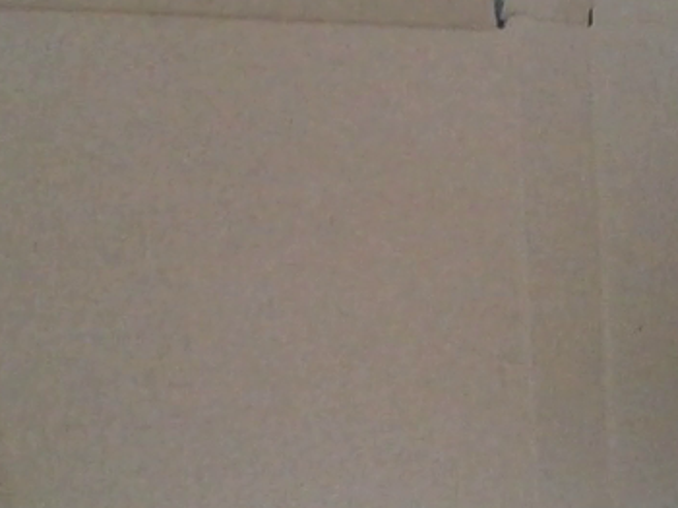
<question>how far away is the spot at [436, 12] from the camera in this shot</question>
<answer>Estimated at 0.208 meters.</answer>
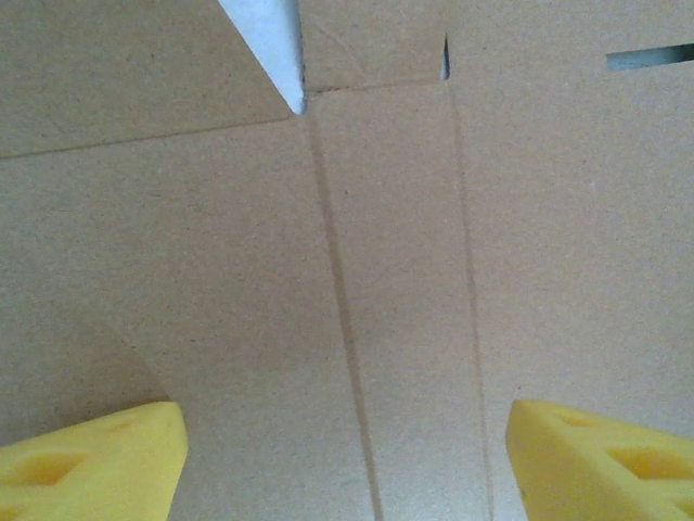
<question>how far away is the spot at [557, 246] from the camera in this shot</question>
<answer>Estimated at 0.123 meters.</answer>
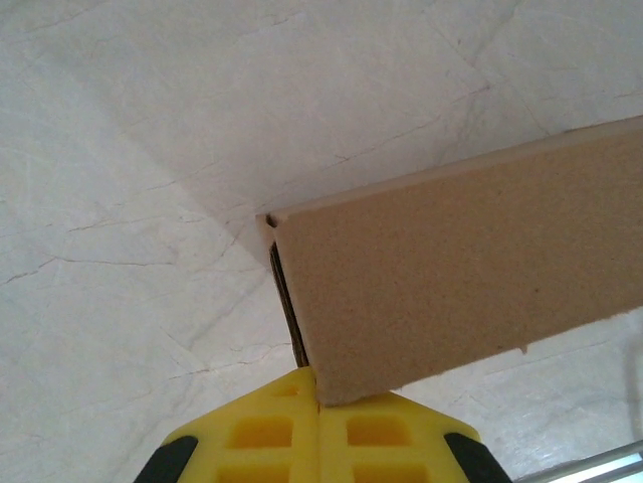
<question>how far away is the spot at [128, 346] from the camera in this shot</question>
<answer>Estimated at 0.222 meters.</answer>
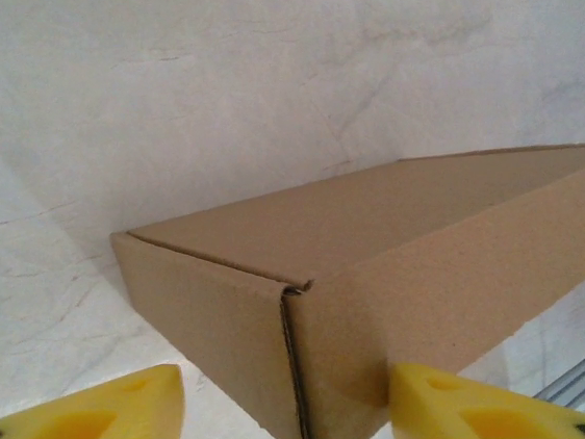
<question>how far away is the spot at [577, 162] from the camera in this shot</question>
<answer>Estimated at 0.157 meters.</answer>
